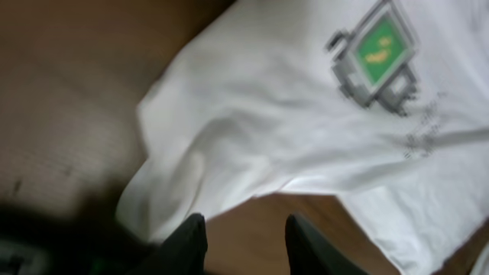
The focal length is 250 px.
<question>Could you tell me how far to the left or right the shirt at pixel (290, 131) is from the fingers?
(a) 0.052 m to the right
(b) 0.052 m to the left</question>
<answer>a</answer>
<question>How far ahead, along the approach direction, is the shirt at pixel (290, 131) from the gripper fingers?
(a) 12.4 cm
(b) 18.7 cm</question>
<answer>b</answer>
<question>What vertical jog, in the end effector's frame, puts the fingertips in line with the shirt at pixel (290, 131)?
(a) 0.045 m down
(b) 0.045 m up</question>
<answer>a</answer>
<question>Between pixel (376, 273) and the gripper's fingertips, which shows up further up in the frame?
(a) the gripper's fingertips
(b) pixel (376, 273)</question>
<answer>a</answer>
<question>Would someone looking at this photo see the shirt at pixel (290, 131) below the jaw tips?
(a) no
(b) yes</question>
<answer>a</answer>
